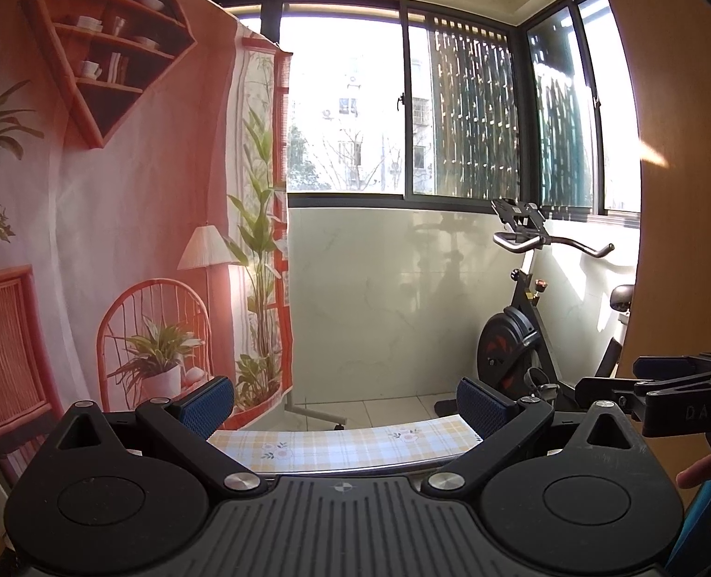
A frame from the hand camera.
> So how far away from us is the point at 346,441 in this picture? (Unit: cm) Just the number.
68.5
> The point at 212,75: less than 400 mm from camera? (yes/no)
No.
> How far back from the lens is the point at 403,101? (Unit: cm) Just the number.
163.3
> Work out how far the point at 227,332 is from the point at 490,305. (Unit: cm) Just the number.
137.5
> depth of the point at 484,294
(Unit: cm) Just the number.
180.0
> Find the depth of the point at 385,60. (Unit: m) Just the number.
1.583
